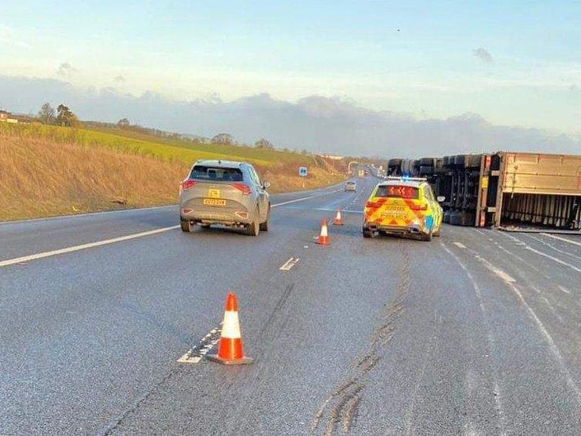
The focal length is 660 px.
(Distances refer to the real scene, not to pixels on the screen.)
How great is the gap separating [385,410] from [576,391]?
171 cm

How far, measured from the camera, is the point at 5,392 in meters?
4.63

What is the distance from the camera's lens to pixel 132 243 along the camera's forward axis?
13762 mm

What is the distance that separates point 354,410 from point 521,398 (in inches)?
53.7

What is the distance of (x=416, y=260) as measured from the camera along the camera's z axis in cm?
1343

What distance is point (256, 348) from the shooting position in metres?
6.08

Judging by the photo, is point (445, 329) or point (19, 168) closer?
point (445, 329)

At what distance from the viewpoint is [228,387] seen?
4936mm

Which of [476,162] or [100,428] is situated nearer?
[100,428]

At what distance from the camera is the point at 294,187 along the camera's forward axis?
3048 inches

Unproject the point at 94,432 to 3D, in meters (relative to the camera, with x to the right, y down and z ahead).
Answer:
(-1.19, 1.30, 4.04)

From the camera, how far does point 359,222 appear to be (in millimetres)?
24512

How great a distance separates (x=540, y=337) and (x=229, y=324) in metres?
3.49

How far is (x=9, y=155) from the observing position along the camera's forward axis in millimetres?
25433

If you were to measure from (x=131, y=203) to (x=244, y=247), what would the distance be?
55.7 feet

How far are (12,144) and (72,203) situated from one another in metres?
3.75

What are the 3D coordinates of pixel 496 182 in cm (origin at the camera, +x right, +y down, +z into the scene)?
(741, -128, 2335)

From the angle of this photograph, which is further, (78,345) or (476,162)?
(476,162)

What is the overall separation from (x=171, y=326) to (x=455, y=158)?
22129 mm

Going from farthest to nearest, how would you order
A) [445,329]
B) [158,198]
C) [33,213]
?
[158,198]
[33,213]
[445,329]

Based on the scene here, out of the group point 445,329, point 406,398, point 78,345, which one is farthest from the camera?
point 445,329

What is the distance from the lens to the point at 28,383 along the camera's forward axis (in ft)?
15.9

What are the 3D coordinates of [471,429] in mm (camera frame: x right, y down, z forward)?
(1191, 1392, 4289)
